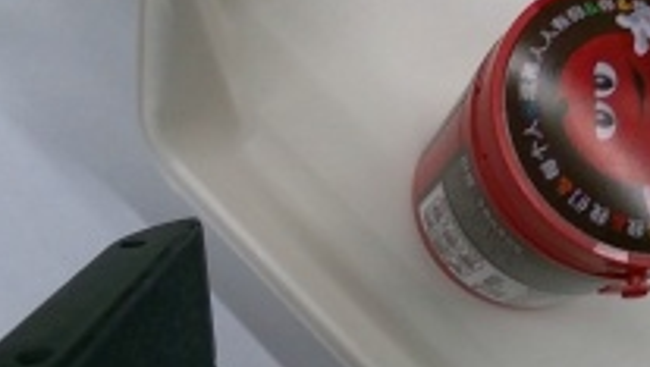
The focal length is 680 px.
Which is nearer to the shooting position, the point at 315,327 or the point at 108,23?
the point at 315,327

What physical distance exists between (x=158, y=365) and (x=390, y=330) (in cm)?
11.6

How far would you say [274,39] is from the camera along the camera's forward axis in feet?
0.70

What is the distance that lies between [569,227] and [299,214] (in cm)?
8.8

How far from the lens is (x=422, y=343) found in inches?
7.52

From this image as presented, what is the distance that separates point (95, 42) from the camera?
207 mm

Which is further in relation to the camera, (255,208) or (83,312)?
(255,208)

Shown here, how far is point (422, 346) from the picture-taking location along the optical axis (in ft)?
0.63

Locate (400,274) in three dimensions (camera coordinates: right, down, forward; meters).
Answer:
(0.022, 0.027, 0.196)

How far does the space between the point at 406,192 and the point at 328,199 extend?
0.078 feet

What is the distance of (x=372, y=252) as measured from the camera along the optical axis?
0.646 feet

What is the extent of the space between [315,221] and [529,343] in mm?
72

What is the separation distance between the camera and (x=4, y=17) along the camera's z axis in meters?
0.21

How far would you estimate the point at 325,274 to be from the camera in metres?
0.19

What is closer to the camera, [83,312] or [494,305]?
[83,312]

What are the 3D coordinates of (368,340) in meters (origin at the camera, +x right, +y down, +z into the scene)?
(0.012, 0.042, 0.182)

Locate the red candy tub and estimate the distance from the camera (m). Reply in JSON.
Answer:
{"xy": [591, 142], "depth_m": 0.129}

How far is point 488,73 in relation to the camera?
0.14 metres
